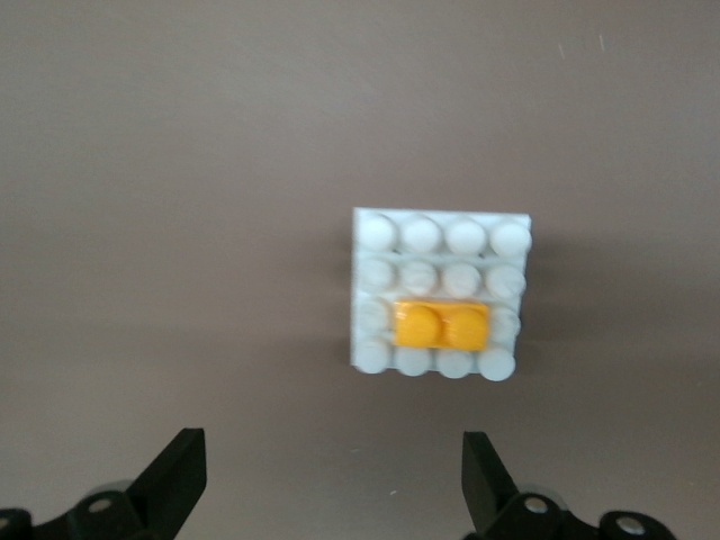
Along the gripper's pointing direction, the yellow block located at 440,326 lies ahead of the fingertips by 14 centimetres.
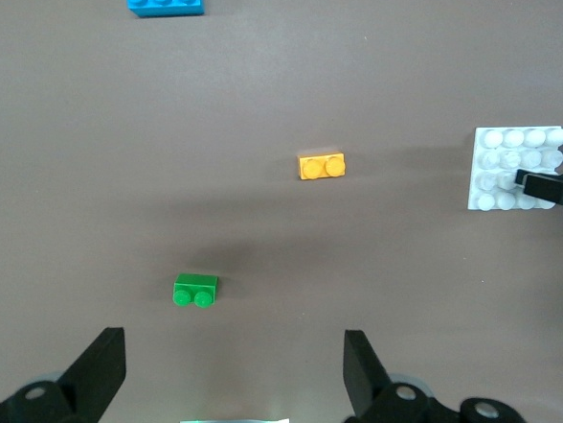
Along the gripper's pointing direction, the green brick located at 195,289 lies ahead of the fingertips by 40 centimetres.
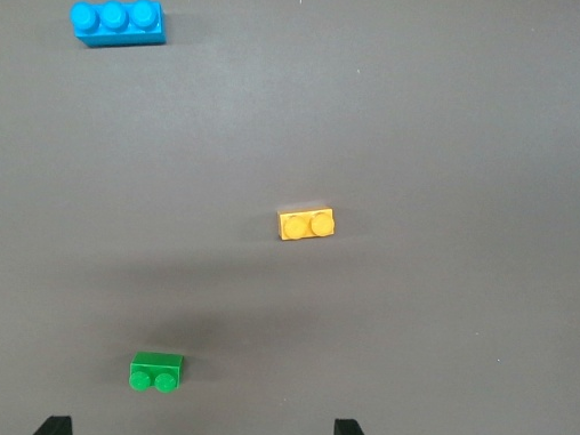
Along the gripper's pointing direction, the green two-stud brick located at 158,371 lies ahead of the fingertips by 39 centimetres.
